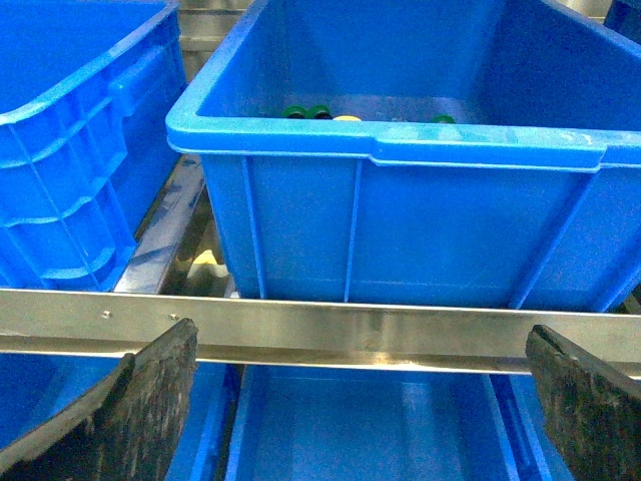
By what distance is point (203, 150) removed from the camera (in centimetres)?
21.7

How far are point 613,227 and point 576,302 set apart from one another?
3.11 inches

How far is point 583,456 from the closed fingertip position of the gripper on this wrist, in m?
0.055

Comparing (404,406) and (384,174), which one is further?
(404,406)

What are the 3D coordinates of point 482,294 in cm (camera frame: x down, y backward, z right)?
(3.8, -30.6, 12.5)

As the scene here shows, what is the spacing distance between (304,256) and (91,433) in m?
0.222

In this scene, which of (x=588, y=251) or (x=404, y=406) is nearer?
(x=588, y=251)

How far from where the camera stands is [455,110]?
614mm

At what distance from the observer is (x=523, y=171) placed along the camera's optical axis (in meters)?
0.224

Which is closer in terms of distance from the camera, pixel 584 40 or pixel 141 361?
pixel 141 361

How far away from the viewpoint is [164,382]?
0.273 feet

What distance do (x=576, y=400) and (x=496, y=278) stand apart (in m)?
0.224

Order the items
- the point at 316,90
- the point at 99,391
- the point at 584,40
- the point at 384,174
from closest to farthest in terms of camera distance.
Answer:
the point at 99,391 < the point at 384,174 < the point at 584,40 < the point at 316,90

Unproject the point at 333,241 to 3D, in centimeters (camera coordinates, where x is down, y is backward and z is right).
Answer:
(-0.3, -27.2, 0.9)

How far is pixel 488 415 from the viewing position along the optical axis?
676 mm

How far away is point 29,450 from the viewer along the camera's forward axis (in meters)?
0.060

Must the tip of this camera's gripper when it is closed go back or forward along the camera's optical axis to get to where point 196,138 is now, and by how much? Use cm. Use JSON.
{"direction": "forward", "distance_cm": 11.0}

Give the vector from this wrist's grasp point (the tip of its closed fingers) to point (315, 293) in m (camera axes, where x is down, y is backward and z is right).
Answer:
(0.016, -0.209, -0.012)

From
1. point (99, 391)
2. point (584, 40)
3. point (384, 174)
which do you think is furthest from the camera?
point (584, 40)

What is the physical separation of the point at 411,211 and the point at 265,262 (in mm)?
109

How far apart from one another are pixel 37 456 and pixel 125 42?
35.0 cm

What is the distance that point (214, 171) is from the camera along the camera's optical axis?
0.235 meters

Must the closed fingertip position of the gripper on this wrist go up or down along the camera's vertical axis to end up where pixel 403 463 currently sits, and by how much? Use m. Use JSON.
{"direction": "down", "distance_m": 0.388}

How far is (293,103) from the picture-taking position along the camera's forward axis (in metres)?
0.608

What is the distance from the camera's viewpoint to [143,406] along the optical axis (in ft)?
0.250

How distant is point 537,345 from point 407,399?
32.14 inches

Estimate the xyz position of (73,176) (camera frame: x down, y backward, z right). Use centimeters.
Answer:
(-4.8, -27.8, -17.3)
